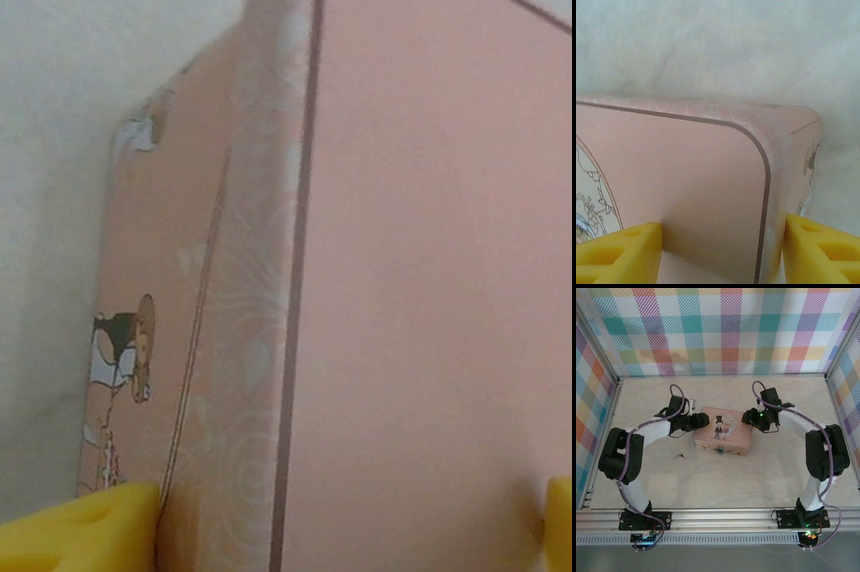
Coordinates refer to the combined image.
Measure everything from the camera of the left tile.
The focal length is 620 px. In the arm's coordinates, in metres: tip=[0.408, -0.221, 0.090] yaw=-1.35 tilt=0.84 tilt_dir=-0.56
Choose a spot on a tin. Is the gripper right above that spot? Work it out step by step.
Tin: at (455, 297)
Spot straight below the gripper: (356, 515)
Error right in the picture ~ 0.010 m
Error up in the picture ~ 0.033 m
Picture right, in the arm's axes = (cos(yaw), sin(yaw)) = (cos(-1.35), sin(-1.35)) = (0.219, -0.976)
Picture up, in the arm's axes = (-sin(yaw), cos(yaw)) = (0.976, 0.219)
Move = error right * picture right + error up * picture up = 0.010 * (0.219, -0.976) + 0.033 * (0.976, 0.219) = (0.034, -0.003) m
Goal = tip + move = (0.408, -0.221) + (0.034, -0.003) = (0.442, -0.224) m
Distance to move = sqrt(0.034**2 + (-0.003)**2) = 0.034 m
Lined up (within 0.02 m)? 0.034 >= 0.02, so no
